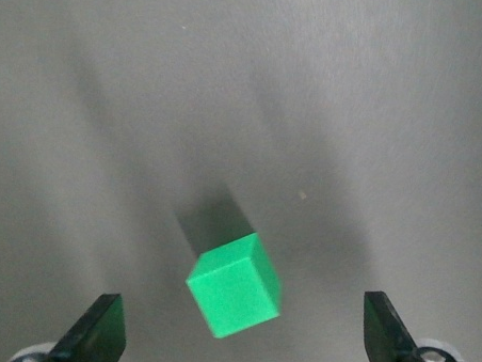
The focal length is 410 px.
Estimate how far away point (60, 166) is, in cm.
23.6
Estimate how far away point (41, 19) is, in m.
0.222
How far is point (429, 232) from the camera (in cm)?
23.1
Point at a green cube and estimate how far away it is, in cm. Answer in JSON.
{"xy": [233, 282], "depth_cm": 20.8}
